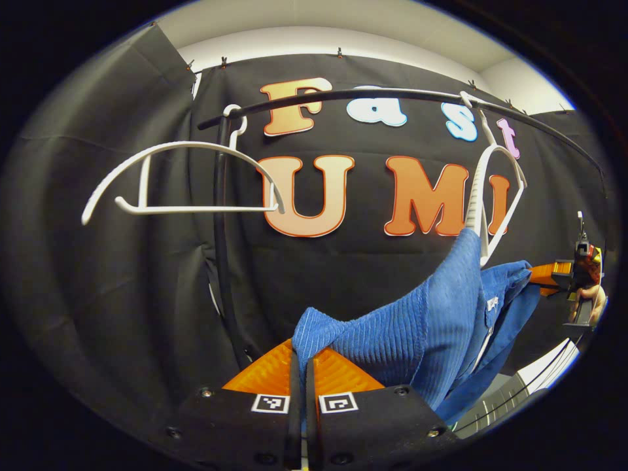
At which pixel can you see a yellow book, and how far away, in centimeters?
I'd need a view that shows the yellow book, and this one doesn't.

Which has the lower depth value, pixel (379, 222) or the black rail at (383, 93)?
the black rail at (383, 93)

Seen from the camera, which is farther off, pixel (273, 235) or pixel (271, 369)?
pixel (273, 235)

